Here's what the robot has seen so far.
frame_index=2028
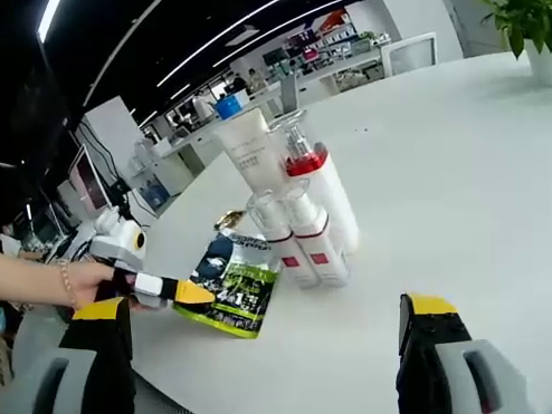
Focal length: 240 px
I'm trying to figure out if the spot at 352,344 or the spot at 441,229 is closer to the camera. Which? The spot at 352,344
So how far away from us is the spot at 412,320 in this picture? 74 mm
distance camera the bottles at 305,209 187 mm
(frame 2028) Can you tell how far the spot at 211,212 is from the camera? 565 mm
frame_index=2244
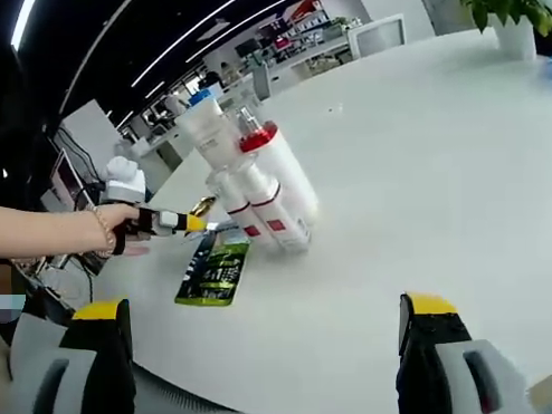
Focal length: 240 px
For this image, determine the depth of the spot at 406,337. 76 mm
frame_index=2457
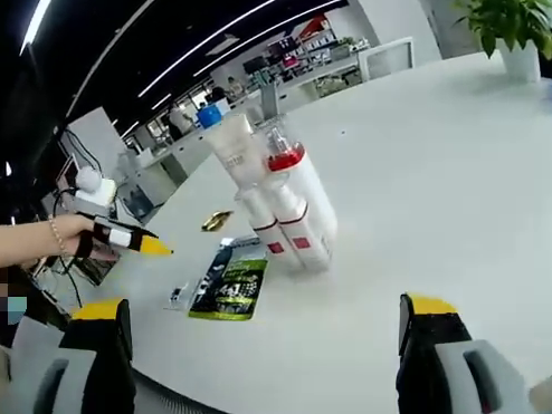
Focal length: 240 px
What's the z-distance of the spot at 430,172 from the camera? 289 mm
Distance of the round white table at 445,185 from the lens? 254 mm
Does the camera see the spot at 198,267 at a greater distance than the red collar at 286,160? Yes
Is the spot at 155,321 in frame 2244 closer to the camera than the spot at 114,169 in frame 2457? Yes
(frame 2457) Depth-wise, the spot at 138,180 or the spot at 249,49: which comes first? The spot at 138,180
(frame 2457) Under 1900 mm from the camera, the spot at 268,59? No
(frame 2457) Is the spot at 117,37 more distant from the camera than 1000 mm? Yes
